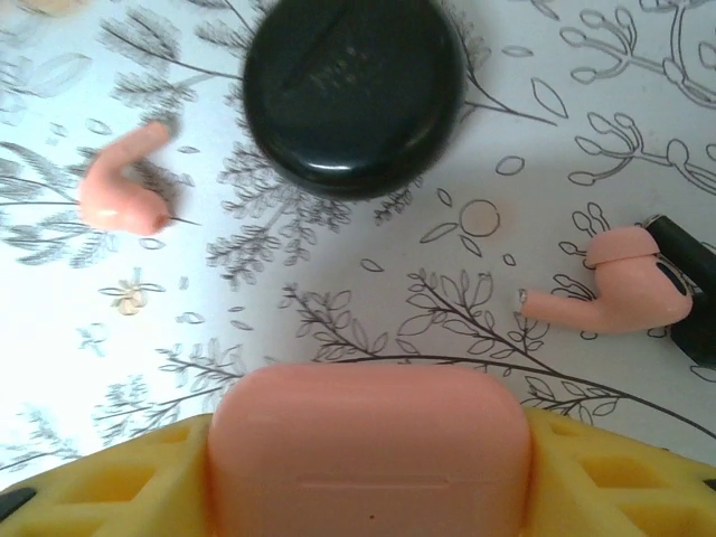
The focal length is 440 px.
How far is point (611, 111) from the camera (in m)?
0.096
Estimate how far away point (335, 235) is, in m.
0.109
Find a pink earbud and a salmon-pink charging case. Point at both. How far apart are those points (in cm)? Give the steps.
Pink earbud: at (644, 295), depth ~ 8.4 cm
Salmon-pink charging case: at (344, 450), depth ~ 7.1 cm
Offset across the image ~ 6.3 cm
Depth offset = 8.4 - 7.1 = 1.3 cm
Total distance = sqrt(offset across the image**2 + depth offset**2) = sqrt(6.3**2 + 1.3**2) = 6.4 cm
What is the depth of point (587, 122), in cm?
9.7
